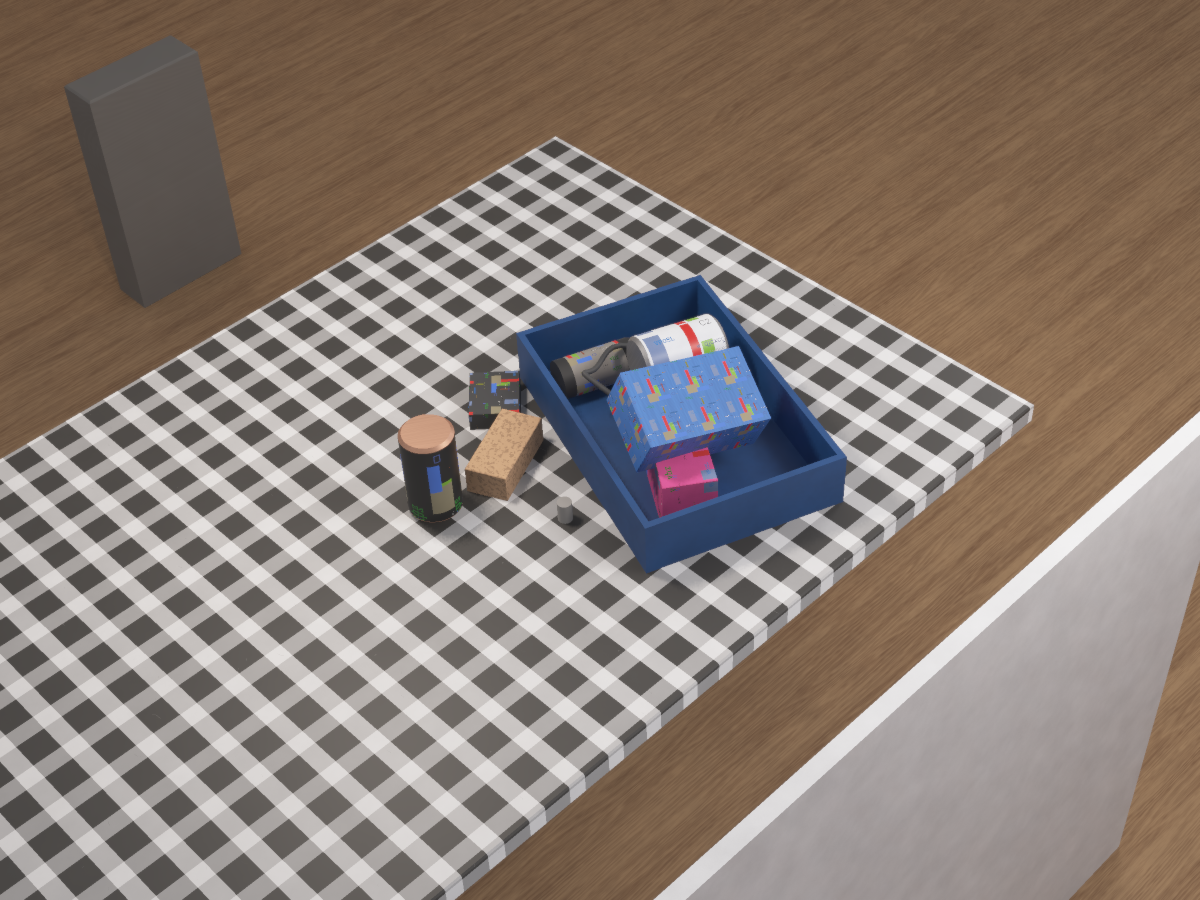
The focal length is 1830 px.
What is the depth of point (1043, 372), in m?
3.40
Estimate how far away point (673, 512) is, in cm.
212.9
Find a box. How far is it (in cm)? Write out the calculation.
Pixel: (504, 454)
Endpoints: (482, 441), (526, 467)
Apparent size = sqrt((526 - 482)**2 + (467 - 441)**2) = 51 px
True size ~ 6.2 cm
Depth = focal length * true size / apparent size = 1830 * 6.2 / 51 = 222.5 cm
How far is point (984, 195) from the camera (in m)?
3.80
